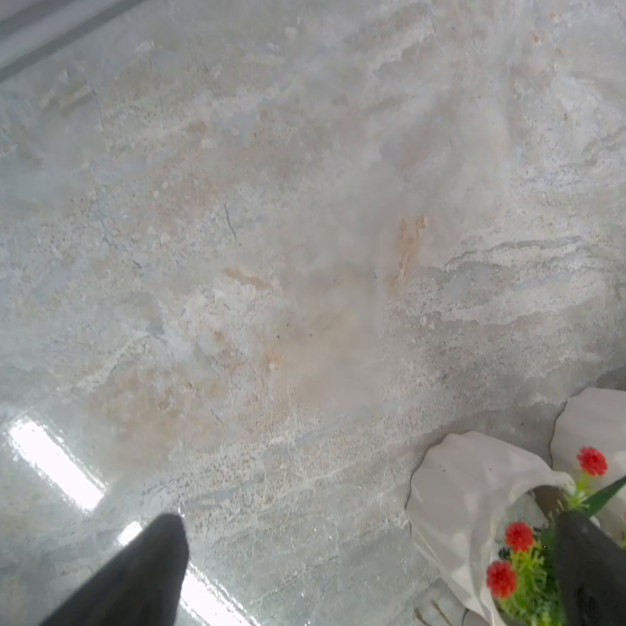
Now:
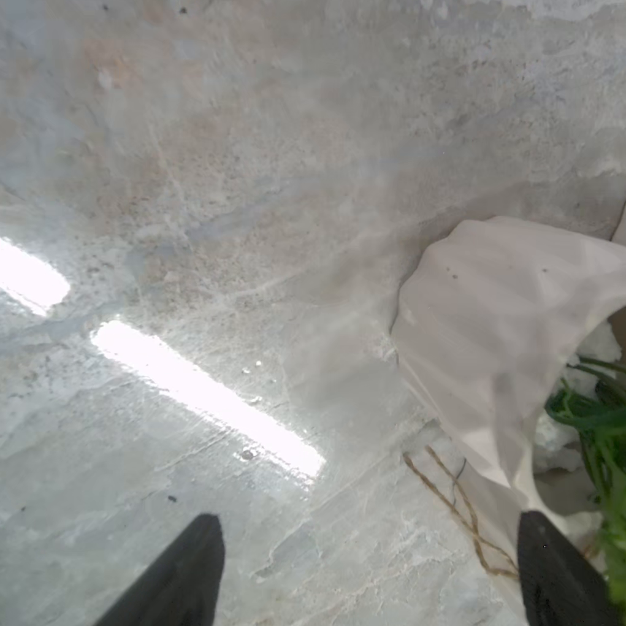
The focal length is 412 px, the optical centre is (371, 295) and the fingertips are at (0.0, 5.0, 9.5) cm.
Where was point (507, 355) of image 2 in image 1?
[472, 519]
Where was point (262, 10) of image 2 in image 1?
[345, 332]
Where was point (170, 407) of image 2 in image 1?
[267, 553]
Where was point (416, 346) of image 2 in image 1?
[421, 515]
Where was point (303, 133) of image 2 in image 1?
[360, 386]
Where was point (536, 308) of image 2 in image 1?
[486, 491]
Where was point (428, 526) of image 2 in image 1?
out of view
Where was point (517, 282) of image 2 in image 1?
[476, 474]
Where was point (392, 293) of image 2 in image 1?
[407, 480]
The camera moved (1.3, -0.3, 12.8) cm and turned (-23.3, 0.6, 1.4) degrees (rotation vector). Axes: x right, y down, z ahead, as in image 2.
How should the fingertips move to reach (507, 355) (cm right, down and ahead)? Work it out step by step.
In image 1: (472, 519)
Lens distortion: small
With the camera's turn undone = (472, 519) rotated by (23.3, -0.6, -1.4) degrees = (459, 330)
Disparity in x = 459 − 507 = -48 px
Pixels from centre = 459 − 371 = 88 px
Depth = (focal length × move right − pixels from centre × move ahead) / disparity = (412 × 1.3 − 88 × 12.8) / (-48) = (535.6 − 1126.4) / (-48) = -590.8 / (-48) = 12.3 cm
Right of the camera = (x − centre x) × depth / focal length = (507 − 371) × 12.3 / 412 = 4.1 cm
Down from the camera = (y − centre y) × depth / focal length = (355 − 295) × 12.3 / 412 = 1.8 cm
From the fingertips = (right, down, depth) − fingertips = (4.1, 1.8, 12.3) − (0.0, 5.0, 9.5) = (4.1, -3.2, 2.8) cm
Is that point where the fingertips would close? no
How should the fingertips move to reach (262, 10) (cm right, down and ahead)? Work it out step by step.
In image 1: (345, 332)
Lens distortion: small, but non-square pixels can throw off triangulation
Depth ≈ 12.8 cm
Right of the camera ≈ -3.4 cm
Down from the camera ≈ -8.3 cm
From the fingertips = (right, down, depth) − fingertips = (-3.4, -8.3, 12.8) − (0.0, 5.0, 9.5) = (-3.4, -13.3, 3.3) cm
Is that point where the fingertips would close? no
